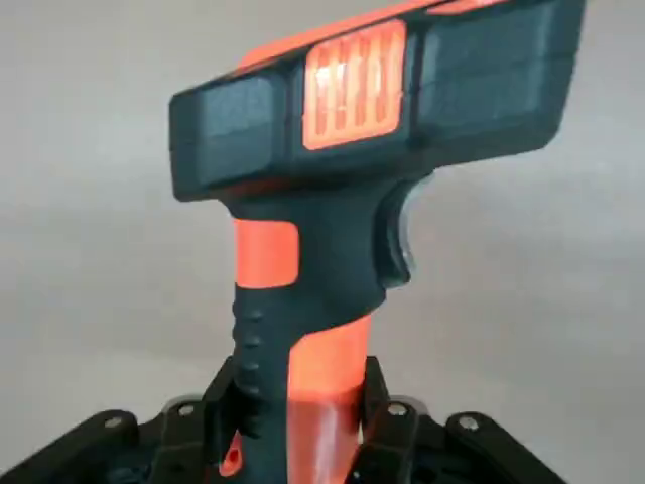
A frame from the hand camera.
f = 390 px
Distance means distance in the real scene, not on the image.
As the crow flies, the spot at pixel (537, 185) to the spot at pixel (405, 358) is 9 in.
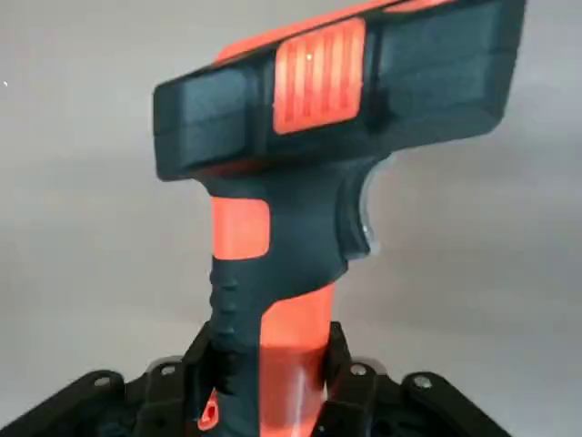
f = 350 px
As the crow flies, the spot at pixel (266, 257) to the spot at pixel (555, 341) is 12 in.
